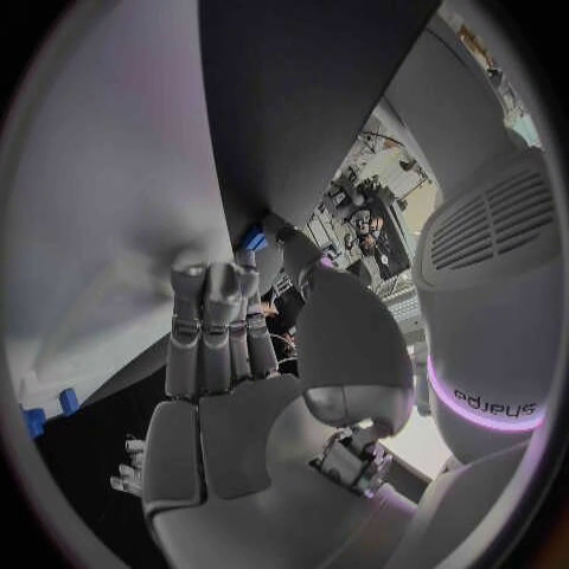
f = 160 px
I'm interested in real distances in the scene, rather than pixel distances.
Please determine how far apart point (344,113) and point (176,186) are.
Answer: Close to 8.0 centimeters.
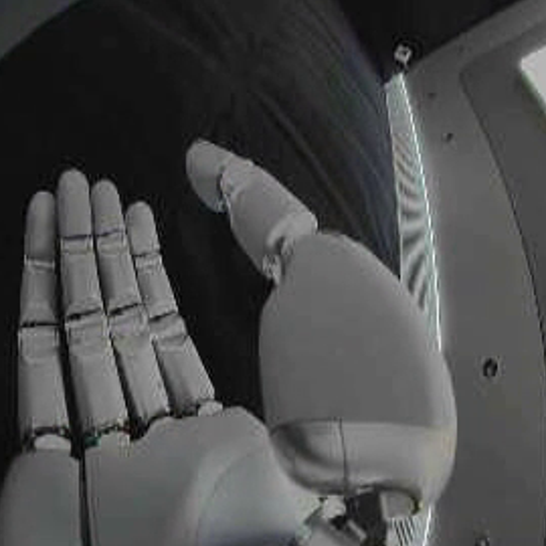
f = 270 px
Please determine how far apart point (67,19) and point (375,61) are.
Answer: Close to 216.8 centimeters.
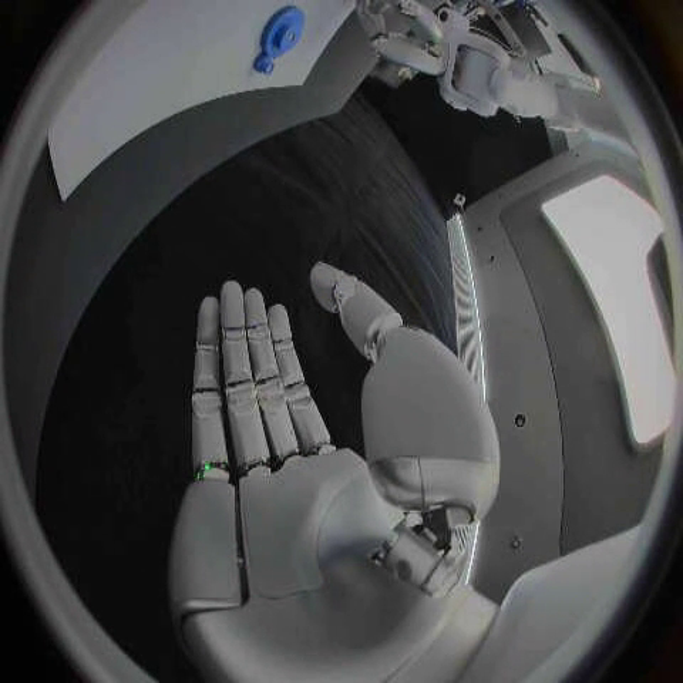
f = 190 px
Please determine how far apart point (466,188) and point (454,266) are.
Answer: Close to 78.9 centimeters.
